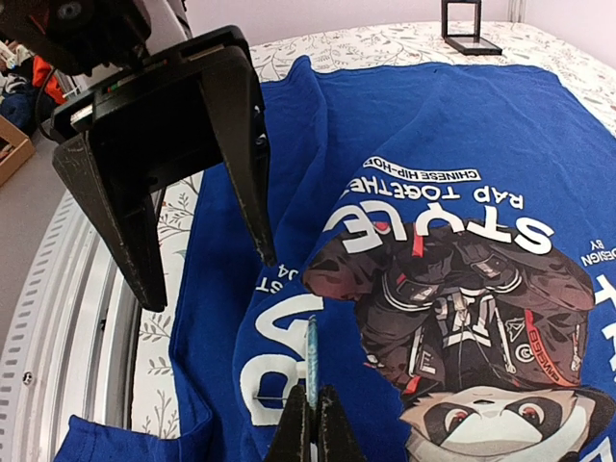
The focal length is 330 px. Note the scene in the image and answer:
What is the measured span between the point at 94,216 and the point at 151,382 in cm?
10.1

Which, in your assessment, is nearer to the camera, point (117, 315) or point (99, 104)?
point (99, 104)

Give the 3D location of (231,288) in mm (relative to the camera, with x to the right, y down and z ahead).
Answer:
(-46, 34, 186)

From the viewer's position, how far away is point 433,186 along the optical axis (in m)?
0.216

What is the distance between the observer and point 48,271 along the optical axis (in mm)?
221

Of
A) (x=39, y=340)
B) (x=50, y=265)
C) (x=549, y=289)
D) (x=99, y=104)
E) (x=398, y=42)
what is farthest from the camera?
(x=398, y=42)

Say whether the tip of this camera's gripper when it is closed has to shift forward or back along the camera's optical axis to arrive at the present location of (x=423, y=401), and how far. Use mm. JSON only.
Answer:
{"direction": "forward", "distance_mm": 22}

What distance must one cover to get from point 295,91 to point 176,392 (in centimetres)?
31.0

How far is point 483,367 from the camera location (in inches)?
5.15

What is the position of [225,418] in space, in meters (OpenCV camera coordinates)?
(-0.040, 0.090, 0.135)

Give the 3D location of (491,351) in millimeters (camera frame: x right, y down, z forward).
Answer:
(88, 59, 135)

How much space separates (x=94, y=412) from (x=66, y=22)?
0.190m

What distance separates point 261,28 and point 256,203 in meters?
0.582

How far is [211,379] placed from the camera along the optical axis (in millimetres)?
149

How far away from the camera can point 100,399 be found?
0.146 metres

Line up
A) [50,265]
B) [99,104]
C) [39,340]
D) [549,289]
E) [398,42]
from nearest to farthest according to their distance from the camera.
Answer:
[99,104]
[549,289]
[39,340]
[50,265]
[398,42]

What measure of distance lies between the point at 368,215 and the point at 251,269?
7.9cm

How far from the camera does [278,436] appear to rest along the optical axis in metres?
0.065

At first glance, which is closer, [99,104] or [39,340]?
[99,104]

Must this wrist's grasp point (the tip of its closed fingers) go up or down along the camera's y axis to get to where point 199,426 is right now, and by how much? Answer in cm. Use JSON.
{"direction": "down", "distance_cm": 3.5}

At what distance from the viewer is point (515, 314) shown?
14.5 cm

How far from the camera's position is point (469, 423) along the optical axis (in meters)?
0.099

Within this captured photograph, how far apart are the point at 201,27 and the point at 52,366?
612 mm

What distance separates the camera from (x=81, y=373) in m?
0.157

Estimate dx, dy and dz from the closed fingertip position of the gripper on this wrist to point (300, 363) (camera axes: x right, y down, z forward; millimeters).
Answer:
(-4, -7, 11)

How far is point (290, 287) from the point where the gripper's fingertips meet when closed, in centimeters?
5.6

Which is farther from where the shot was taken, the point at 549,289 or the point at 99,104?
the point at 549,289
